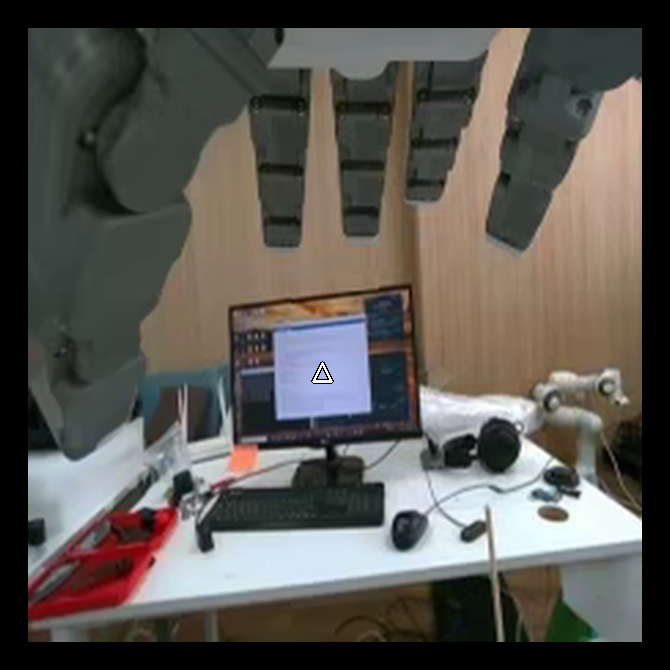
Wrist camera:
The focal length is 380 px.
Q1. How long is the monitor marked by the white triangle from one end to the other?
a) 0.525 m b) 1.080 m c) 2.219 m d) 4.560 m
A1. a)

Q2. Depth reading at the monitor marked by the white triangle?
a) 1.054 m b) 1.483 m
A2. a)

